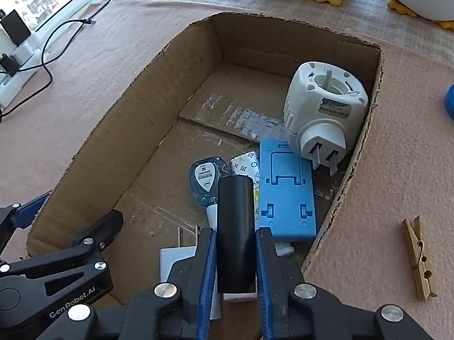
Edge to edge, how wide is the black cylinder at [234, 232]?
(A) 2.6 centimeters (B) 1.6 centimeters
B
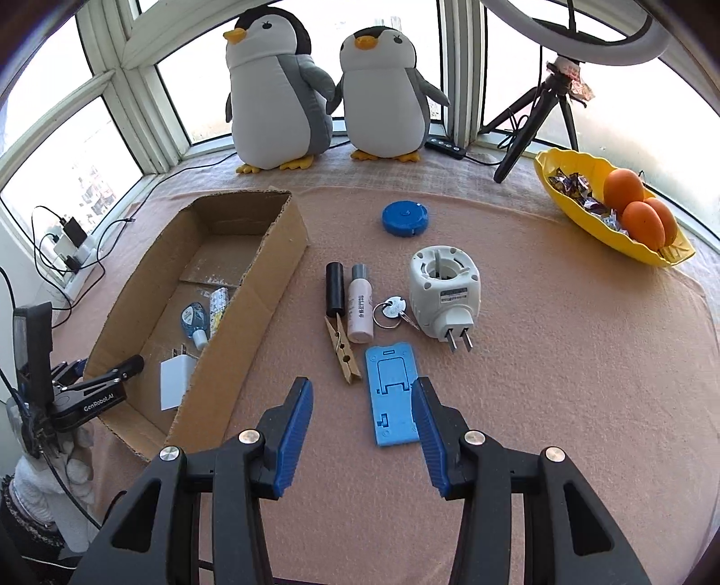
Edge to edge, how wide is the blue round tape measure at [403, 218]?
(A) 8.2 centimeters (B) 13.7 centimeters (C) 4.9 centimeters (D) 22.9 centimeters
C
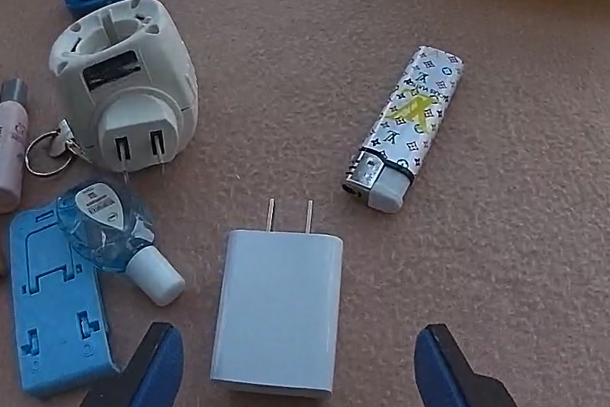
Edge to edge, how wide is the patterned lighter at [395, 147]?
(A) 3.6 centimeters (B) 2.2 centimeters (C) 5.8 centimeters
B
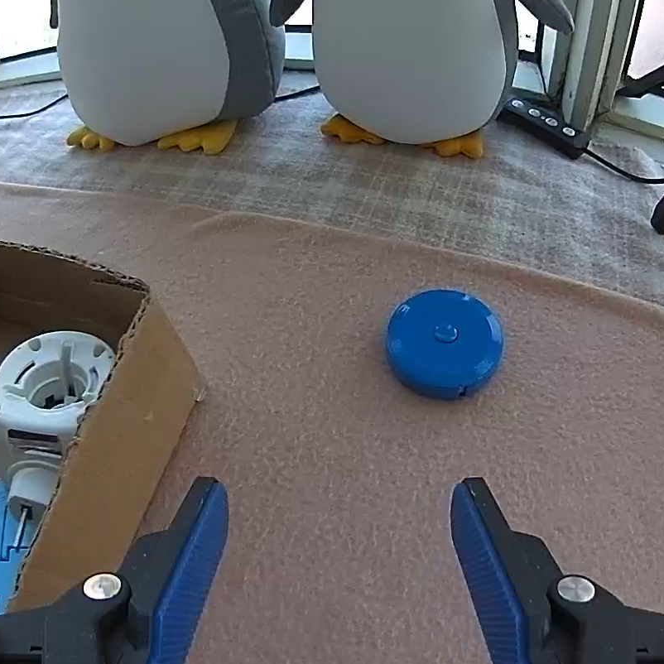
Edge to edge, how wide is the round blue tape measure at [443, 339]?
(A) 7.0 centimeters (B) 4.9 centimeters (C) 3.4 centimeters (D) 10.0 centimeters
B
